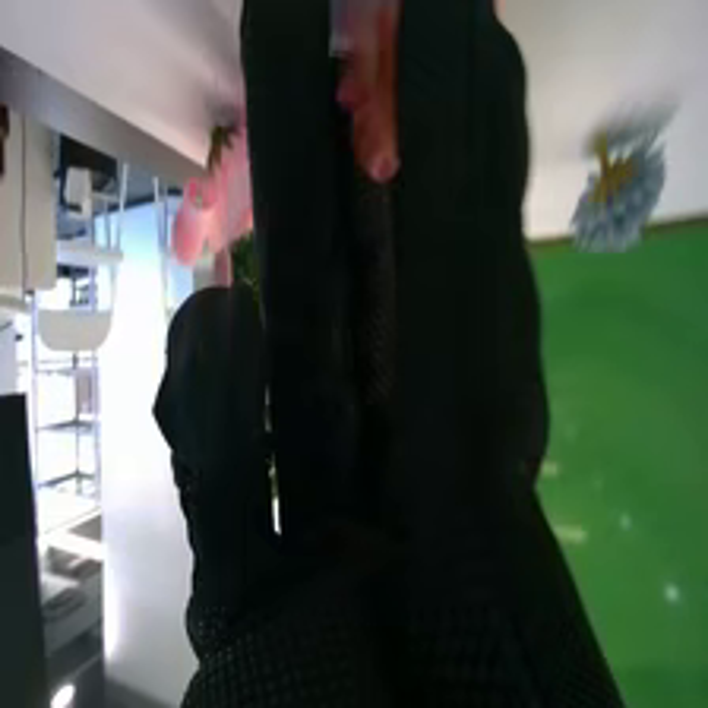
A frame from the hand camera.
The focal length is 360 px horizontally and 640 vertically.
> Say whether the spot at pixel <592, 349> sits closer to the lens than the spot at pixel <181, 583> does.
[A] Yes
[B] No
A
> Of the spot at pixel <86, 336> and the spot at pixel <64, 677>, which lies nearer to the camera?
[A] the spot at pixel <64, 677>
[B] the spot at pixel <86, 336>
B
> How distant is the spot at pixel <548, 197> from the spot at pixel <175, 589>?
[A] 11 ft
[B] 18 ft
A
